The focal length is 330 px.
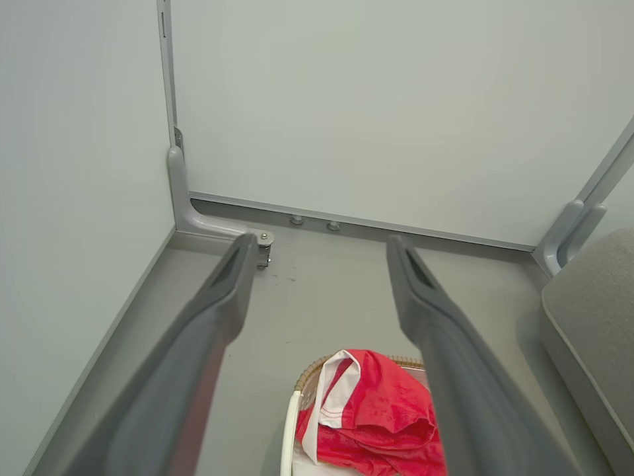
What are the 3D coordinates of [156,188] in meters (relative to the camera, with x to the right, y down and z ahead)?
(-0.276, -0.085, 0.542)

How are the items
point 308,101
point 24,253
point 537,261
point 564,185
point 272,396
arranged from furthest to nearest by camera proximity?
point 537,261 → point 564,185 → point 308,101 → point 272,396 → point 24,253

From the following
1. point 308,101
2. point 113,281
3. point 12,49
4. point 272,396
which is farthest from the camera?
point 308,101

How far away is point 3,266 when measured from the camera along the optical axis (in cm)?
26.3

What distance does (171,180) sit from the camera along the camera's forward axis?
59.2cm

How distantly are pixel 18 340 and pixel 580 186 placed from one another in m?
1.044

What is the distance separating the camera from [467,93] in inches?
24.52

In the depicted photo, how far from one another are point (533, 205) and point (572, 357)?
1.238 ft

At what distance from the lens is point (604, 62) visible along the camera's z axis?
58.2cm

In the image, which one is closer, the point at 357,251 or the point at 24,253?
the point at 24,253

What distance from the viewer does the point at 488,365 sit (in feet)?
0.215

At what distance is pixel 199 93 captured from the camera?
621 millimetres

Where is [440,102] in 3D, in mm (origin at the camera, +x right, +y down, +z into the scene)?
(248, -273, 634)

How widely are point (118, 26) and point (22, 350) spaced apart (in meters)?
0.370

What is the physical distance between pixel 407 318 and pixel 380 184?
0.693 meters

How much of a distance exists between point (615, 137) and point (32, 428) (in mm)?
1103

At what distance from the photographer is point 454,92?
2.038ft

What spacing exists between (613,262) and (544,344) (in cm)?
21.8

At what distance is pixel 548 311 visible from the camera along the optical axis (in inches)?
24.42

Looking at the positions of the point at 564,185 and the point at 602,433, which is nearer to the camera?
the point at 602,433

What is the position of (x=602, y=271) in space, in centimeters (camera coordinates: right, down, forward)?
(47.8, 5.6, 52.8)

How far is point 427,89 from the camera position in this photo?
0.618 meters

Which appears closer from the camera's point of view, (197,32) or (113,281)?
(113,281)
